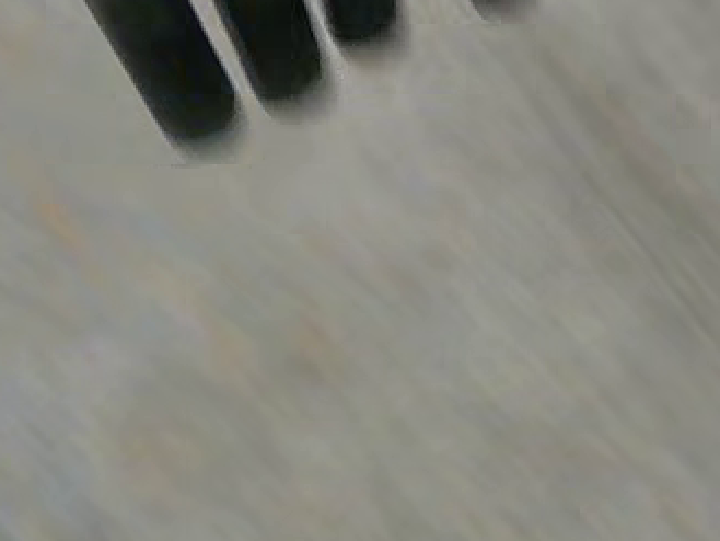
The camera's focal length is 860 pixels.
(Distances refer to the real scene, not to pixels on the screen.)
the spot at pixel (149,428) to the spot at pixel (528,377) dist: 10.9 in
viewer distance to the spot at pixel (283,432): 25.5 in
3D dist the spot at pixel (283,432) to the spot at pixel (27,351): 7.7 in
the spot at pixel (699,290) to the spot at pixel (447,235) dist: 7.6 in
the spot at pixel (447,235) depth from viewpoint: 25.3 in
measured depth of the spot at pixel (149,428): 25.8 in
